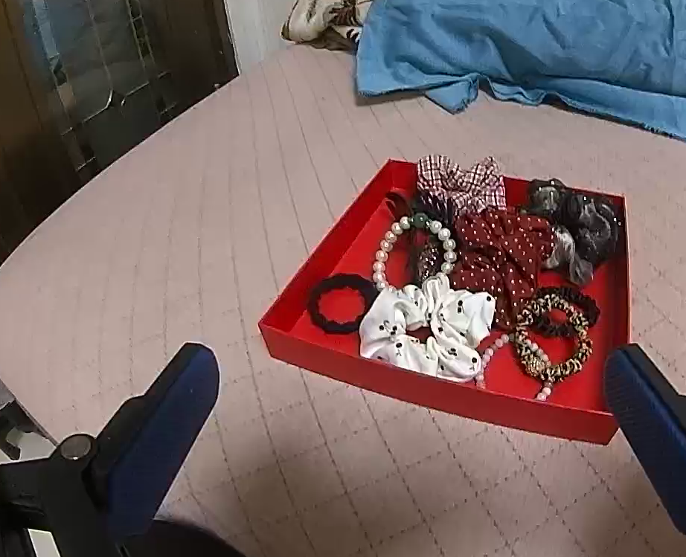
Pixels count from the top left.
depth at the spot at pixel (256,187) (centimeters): 51.4
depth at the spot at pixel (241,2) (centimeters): 111.4
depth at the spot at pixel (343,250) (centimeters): 39.6
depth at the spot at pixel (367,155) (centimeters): 53.3
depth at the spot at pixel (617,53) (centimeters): 49.7
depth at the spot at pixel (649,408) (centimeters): 7.6
